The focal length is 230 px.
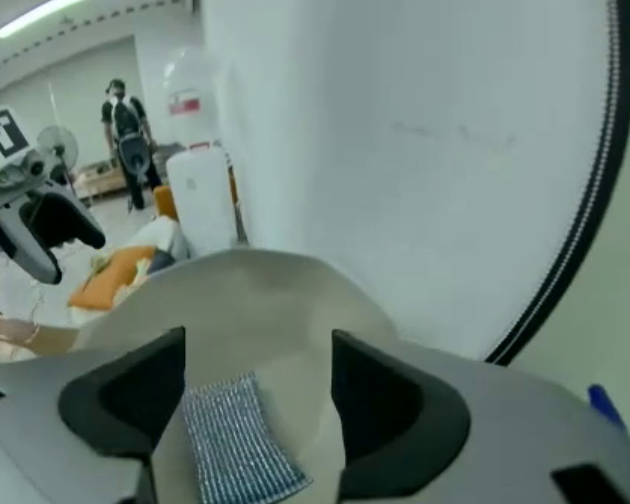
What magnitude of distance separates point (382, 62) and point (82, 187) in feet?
14.099

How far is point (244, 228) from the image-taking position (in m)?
1.697

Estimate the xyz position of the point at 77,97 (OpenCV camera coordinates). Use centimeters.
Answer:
(-348.0, -231.4, 175.3)

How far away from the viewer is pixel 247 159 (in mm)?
965

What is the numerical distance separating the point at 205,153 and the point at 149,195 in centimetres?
246.4

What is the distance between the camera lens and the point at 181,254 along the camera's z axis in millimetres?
1119

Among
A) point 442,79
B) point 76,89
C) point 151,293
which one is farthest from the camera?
point 76,89

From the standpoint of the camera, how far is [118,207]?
7.838ft

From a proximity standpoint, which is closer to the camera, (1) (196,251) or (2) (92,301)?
(2) (92,301)

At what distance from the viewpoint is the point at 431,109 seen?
175 mm

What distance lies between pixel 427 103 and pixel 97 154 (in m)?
4.346

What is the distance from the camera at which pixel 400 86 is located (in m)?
0.192

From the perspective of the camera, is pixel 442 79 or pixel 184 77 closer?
pixel 442 79

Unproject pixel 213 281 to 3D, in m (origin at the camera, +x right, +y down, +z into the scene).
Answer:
(-0.135, 0.043, 0.287)

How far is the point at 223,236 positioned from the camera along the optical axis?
1.242m

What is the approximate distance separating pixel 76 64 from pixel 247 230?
3.914 metres

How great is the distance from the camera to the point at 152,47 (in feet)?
6.360

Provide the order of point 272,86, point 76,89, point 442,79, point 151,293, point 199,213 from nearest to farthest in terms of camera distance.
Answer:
point 442,79, point 151,293, point 272,86, point 199,213, point 76,89

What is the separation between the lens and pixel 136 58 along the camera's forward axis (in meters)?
1.922

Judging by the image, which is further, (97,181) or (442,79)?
(97,181)

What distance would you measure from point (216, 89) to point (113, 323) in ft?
3.781

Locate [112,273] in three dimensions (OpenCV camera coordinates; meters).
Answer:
(-1.035, 0.148, 0.893)

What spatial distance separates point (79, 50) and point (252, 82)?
13.074 feet
